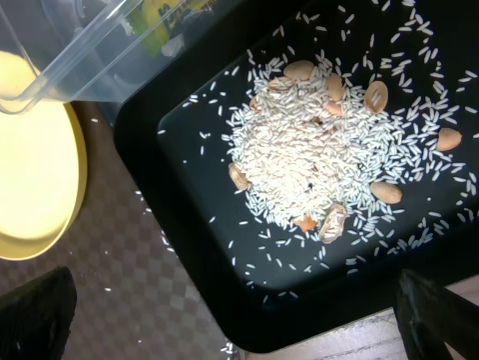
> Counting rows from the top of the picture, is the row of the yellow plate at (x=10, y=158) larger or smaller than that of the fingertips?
smaller
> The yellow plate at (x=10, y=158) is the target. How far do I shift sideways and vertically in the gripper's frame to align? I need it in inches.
8.3 in left / 1.5 in down
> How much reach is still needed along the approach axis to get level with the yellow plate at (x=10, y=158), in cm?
21.4 cm
